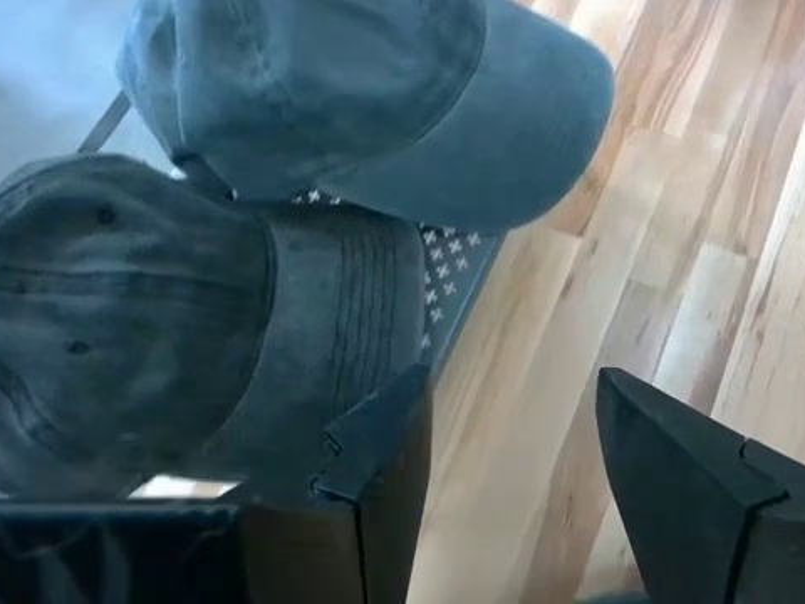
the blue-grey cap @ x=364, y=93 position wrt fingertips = 6 cm left, 6 cm up, 18 cm forward
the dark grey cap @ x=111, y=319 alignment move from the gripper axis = 16 cm left, 3 cm down
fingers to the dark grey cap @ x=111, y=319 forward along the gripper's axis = 12 cm
